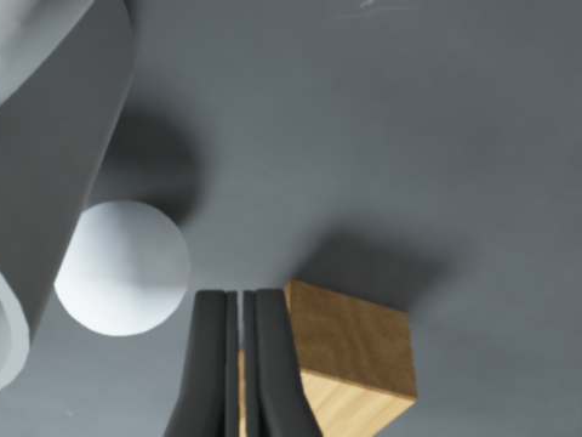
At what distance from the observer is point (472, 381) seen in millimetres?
274

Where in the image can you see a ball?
(124, 268)

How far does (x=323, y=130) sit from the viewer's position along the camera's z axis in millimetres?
176

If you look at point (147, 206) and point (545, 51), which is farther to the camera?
point (147, 206)

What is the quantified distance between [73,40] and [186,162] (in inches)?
2.69

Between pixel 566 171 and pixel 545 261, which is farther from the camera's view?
pixel 545 261

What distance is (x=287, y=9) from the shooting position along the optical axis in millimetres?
150

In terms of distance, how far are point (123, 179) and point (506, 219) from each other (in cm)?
12.5

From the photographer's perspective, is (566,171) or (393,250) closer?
(566,171)

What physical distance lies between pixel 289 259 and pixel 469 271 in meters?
0.065

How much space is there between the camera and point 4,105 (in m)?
0.098

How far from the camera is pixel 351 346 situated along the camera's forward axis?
0.707 feet

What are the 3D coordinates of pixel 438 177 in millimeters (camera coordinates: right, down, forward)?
(45, -12, 188)

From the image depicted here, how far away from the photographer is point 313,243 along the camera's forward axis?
0.694 feet

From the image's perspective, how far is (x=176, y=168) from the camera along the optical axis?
0.617 ft

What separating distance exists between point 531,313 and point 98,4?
0.621 ft

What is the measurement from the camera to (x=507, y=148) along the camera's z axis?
179 millimetres

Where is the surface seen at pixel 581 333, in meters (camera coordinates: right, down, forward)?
(0.114, 0.045, 0.244)

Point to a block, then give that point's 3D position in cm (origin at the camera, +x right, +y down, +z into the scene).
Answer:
(348, 361), at (2.0, 4.9, 21.1)
